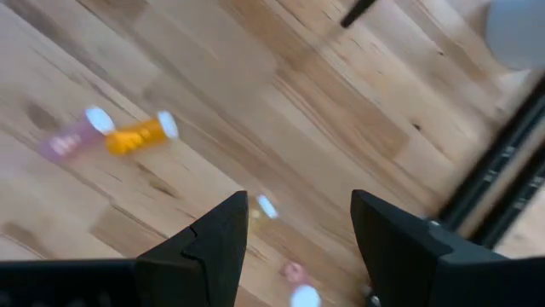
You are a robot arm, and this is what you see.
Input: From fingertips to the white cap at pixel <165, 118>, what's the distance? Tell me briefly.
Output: About 0.221 metres from the white cap at pixel <165, 118>.
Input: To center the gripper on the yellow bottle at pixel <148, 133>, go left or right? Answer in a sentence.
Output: For the yellow bottle at pixel <148, 133>, it's left.
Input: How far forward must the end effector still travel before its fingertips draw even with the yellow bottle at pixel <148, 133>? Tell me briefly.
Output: Approx. 0.171 metres.
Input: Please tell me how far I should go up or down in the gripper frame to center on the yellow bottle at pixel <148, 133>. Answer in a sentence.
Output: In the tool frame, the vertical correction needed to align with the yellow bottle at pixel <148, 133> is 0.023 metres down.
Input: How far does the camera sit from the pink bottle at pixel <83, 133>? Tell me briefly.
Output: Depth: 0.274 metres.
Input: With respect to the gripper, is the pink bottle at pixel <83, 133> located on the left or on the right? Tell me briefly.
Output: Left!
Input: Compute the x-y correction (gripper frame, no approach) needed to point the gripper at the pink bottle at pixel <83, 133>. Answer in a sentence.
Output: The alignment correction needed for the pink bottle at pixel <83, 133> in the gripper frame is 0.206 metres left and 0.022 metres down.
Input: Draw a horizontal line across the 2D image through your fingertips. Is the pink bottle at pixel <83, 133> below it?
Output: No.
